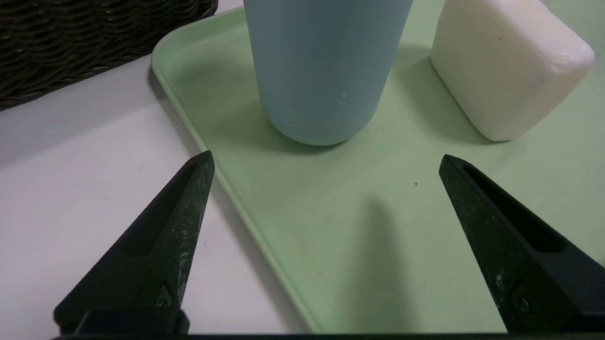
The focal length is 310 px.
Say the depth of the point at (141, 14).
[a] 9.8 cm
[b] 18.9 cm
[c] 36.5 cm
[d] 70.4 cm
b
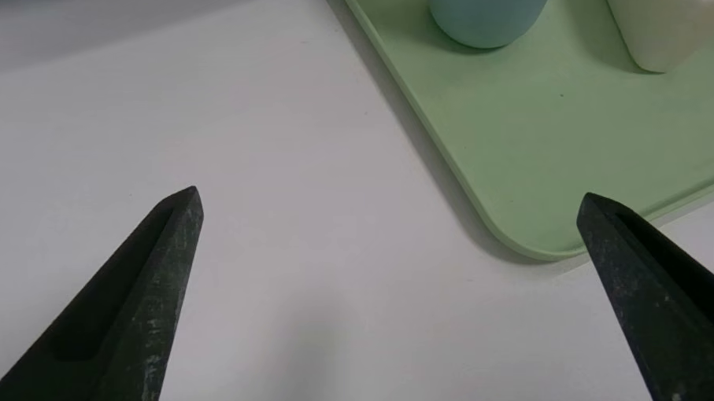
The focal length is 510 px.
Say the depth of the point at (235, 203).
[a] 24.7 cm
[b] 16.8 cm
a
